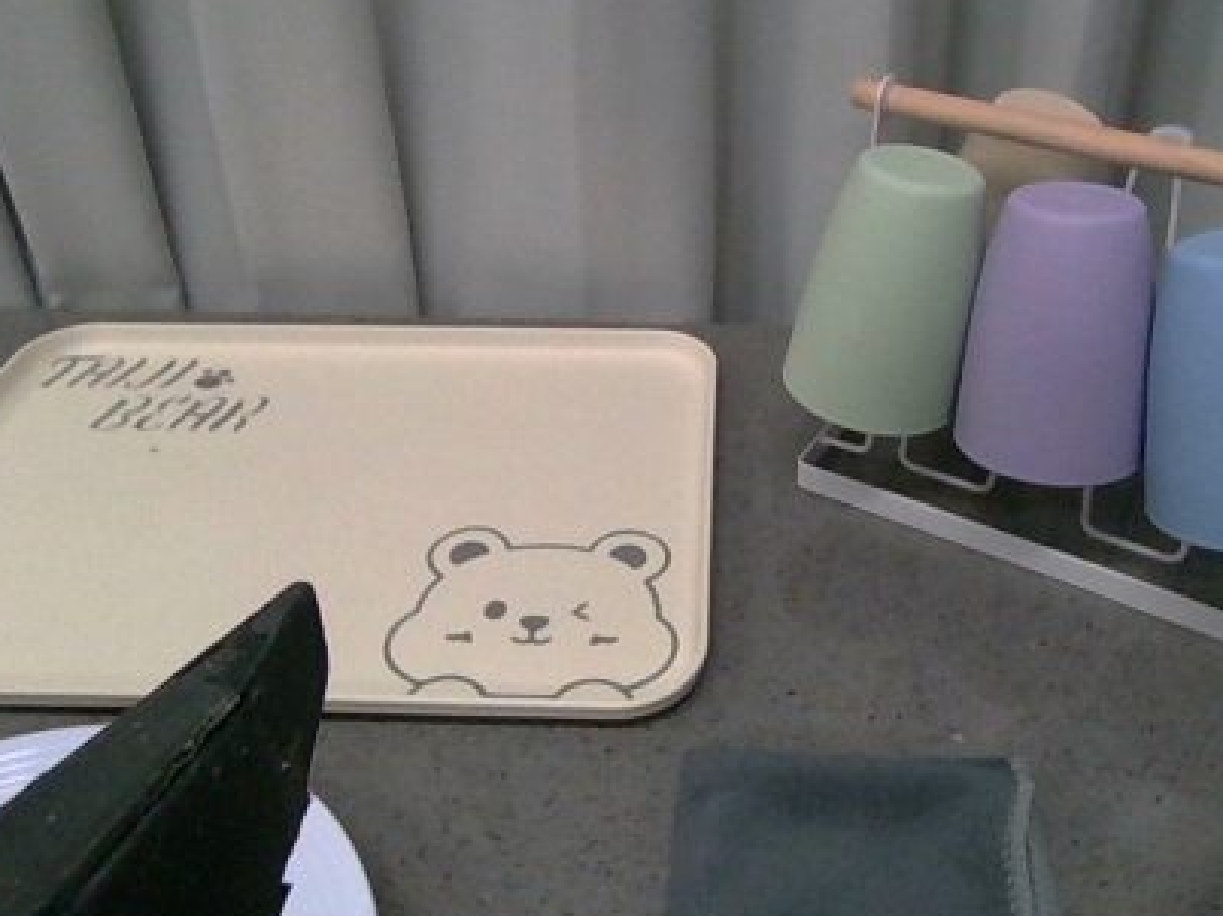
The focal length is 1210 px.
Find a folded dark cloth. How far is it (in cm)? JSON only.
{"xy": [848, 911], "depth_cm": 37.8}
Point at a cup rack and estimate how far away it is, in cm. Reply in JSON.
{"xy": [1060, 547], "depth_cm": 52.9}
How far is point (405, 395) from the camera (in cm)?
65.2
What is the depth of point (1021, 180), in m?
0.527
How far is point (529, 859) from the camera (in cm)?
40.6
